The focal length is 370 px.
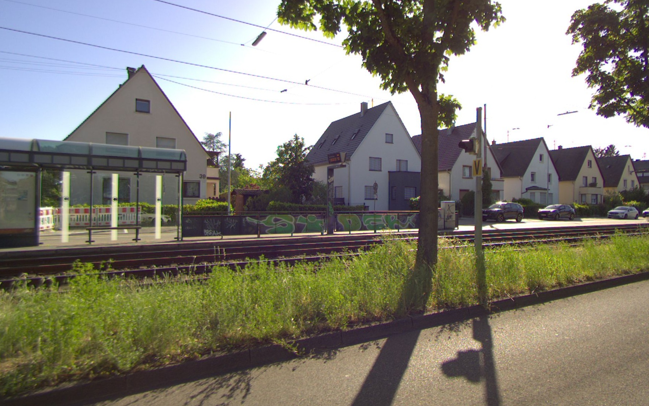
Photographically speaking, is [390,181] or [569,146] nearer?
[390,181]

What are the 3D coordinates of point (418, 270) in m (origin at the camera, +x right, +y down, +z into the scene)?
(1.56, 1.07, 6.14)

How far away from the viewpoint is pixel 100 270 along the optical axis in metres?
8.44

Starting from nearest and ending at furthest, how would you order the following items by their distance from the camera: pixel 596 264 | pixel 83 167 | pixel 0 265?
1. pixel 596 264
2. pixel 0 265
3. pixel 83 167

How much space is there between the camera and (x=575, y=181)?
187ft

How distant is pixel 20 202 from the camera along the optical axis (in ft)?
35.6

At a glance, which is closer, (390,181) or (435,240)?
(435,240)

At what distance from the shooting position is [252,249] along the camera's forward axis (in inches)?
467

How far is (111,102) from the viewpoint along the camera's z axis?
26069 mm

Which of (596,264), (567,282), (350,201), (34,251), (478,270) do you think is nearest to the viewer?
(478,270)

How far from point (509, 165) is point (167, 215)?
1848 inches

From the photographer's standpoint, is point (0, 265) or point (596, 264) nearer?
point (596, 264)

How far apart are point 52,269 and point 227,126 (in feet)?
54.9

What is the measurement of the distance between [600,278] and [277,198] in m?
23.5

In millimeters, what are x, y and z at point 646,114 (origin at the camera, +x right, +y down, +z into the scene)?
(9462, -2496, 10654)

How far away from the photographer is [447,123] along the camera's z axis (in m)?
6.73

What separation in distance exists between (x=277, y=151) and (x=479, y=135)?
26.7 meters

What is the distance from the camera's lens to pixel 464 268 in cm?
587

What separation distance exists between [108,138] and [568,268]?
28.1 metres

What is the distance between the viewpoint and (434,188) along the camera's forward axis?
641 cm

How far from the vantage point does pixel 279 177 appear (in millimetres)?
34320

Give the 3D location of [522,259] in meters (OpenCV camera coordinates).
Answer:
(3.86, 1.06, 7.13)

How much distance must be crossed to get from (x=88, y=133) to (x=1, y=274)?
20907 mm
